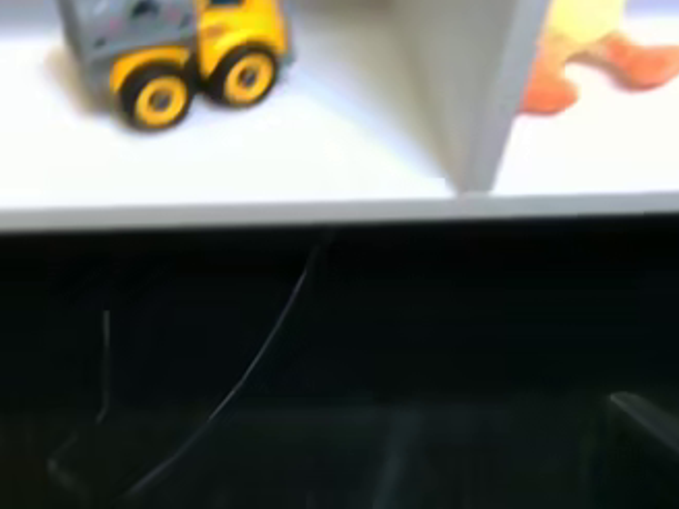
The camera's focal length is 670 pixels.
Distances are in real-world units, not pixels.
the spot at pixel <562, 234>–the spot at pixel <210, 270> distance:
20.1 centimeters
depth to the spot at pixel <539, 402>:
32.6 centimeters
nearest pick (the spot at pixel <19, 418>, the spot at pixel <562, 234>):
the spot at pixel <19, 418>
